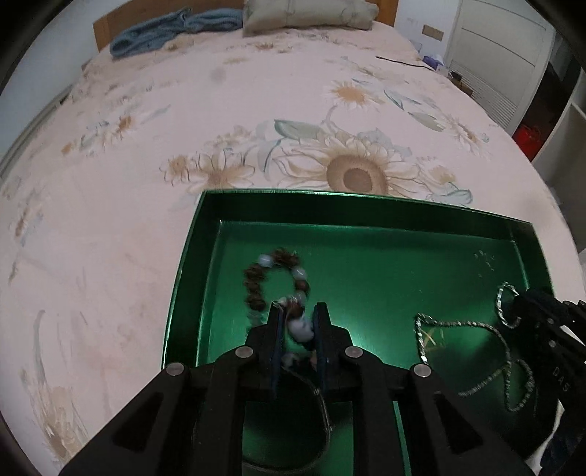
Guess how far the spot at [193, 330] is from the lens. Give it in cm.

11.4

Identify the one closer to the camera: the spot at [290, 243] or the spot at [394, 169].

spot at [290, 243]

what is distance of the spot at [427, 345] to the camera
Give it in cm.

11.8

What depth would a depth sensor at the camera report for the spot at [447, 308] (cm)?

12.9

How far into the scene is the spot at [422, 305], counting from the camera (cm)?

13.1

